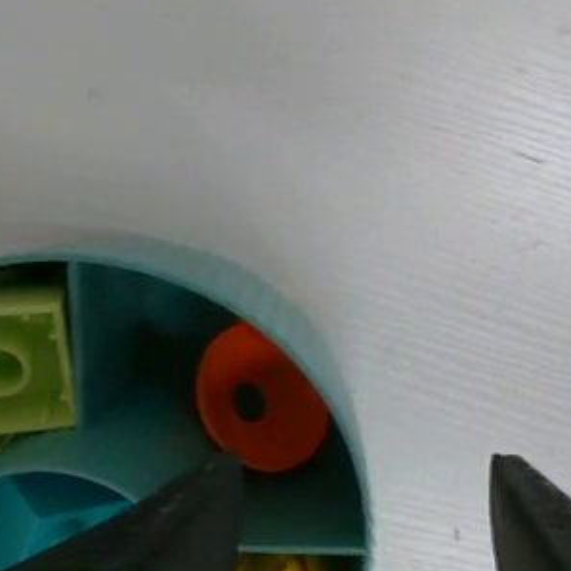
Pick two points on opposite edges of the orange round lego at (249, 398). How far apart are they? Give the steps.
Physical size ≈ 4.6 cm
Opposite edges: (205, 354), (309, 458)
Size in pixels = √((309 - 205)² + (458 - 354)²) = 147 px
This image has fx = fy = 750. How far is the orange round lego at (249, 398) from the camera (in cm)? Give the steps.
Distance = focal length · physical size / size in pixels = 750 · 4.6 / 147 = 23.5 cm
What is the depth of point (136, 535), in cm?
10.0
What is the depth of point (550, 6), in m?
0.256
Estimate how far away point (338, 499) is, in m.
0.225
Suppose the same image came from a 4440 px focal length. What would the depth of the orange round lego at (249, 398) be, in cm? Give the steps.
Distance = focal length · physical size / size in pixels = 4440 · 4.6 / 147 = 138.9 cm
